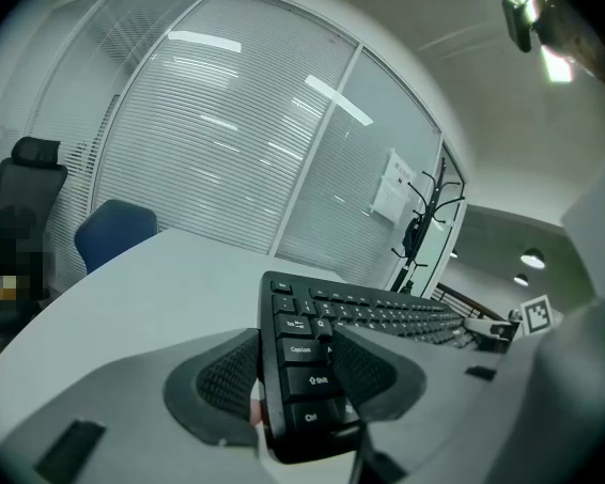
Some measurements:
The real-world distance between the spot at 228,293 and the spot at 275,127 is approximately 77.2 centimetres.
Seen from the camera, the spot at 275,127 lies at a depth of 69.2 centimetres.
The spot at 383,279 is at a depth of 126.1 centimetres.
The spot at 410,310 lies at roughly 16.4 centimetres from the camera.
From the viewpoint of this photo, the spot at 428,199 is 116.2 centimetres away.
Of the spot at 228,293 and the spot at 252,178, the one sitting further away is the spot at 252,178.
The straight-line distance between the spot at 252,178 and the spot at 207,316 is 64.9 centimetres.
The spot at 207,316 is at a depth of 27.4 centimetres.
